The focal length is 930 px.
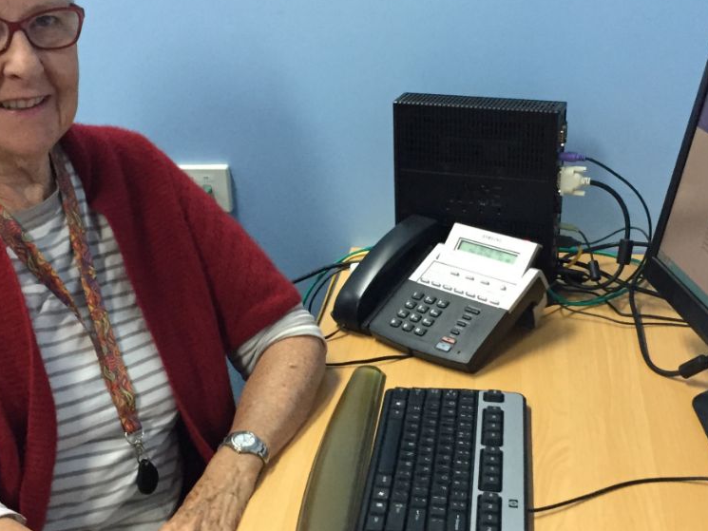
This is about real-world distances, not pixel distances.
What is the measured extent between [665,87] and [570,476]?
2.42ft

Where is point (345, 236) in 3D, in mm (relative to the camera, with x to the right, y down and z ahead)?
(-15, -50, 1635)

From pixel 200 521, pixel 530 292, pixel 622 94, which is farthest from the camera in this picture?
pixel 622 94

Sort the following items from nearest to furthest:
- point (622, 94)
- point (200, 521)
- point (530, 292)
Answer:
point (200, 521), point (530, 292), point (622, 94)

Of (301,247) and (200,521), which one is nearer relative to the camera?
(200,521)

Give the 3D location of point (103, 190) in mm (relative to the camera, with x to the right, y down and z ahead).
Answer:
(-325, -96, 1217)

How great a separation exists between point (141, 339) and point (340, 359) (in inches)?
10.6

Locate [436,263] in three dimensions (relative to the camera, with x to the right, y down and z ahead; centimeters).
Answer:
(12, 0, 135)

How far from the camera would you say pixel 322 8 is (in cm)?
147

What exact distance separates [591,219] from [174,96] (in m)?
0.72

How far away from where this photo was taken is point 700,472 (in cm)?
96

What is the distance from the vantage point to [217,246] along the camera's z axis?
1.28 m

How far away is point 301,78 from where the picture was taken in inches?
59.9

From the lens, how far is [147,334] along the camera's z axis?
4.00ft

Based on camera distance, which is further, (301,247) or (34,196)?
(301,247)

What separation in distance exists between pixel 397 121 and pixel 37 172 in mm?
520

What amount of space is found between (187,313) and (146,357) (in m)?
0.08

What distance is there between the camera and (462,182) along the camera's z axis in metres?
1.40

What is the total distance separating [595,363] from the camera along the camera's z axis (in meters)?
1.20

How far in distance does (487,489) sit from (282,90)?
84cm

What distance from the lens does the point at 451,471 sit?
0.93 meters

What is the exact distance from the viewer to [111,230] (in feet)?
3.98

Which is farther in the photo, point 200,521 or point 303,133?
point 303,133
